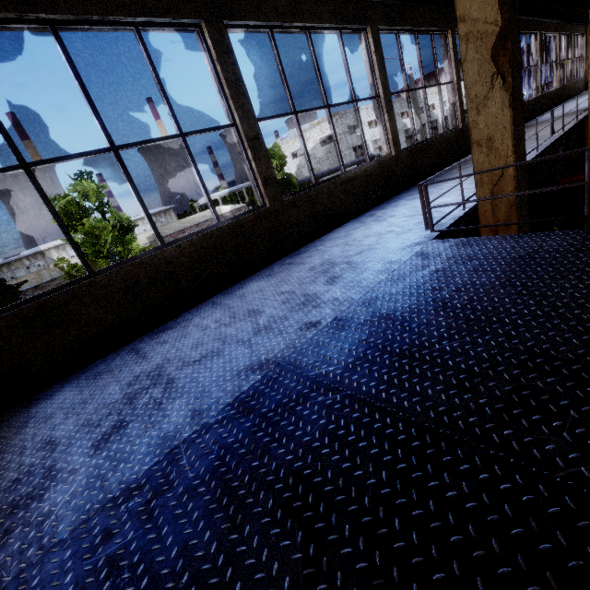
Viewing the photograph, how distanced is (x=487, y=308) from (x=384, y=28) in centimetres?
786

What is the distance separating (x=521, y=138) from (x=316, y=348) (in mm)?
3861

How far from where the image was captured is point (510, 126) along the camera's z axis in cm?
350

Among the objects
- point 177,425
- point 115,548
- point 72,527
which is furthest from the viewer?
point 177,425

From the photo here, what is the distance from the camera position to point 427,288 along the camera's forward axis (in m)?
2.51

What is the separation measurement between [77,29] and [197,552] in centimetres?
509

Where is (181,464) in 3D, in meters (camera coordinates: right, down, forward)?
(-0.63, 0.93, 1.63)

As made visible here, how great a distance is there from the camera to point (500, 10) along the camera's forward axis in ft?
10.3

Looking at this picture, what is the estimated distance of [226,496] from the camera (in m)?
1.36

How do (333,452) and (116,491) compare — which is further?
(116,491)

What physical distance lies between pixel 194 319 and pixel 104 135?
97.2 inches

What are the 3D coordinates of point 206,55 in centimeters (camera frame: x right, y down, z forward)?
(-129, -349, 431)

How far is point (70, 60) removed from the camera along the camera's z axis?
10.9 feet

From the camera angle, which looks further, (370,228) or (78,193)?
(78,193)

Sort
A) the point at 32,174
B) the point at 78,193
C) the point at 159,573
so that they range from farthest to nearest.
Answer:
1. the point at 78,193
2. the point at 32,174
3. the point at 159,573

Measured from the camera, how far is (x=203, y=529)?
1250mm

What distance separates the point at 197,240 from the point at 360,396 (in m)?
3.48

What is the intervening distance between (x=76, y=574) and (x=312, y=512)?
3.47 ft

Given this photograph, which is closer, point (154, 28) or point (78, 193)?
point (154, 28)

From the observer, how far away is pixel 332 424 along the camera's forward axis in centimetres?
153

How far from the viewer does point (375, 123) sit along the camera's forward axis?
66125 mm

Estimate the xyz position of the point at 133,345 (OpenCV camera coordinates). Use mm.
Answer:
(-2034, 632, 3709)

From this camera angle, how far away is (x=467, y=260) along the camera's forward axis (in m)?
2.74
